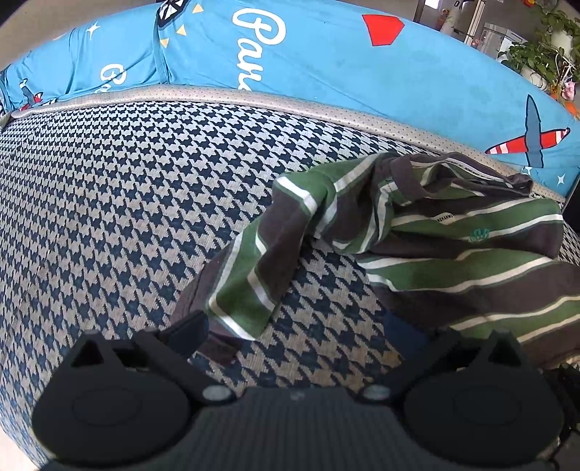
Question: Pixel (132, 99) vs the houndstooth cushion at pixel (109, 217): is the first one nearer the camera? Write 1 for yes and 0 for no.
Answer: 0

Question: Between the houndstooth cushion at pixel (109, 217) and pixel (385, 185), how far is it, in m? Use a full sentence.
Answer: Measured point to point, pixel (385, 185) and the houndstooth cushion at pixel (109, 217) are 0.261 meters apart.

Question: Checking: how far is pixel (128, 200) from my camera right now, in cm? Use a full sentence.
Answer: Pixel (128, 200) has a depth from the camera of 24.3 centimeters.

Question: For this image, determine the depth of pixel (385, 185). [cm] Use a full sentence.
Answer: Measured from the camera, pixel (385, 185) is 16.8 centimeters away.

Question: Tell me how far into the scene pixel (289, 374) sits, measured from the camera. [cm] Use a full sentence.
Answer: From the viewpoint of this photo, pixel (289, 374) is 17.5 centimeters away.

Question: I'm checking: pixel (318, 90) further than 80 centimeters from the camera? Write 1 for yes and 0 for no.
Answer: 0

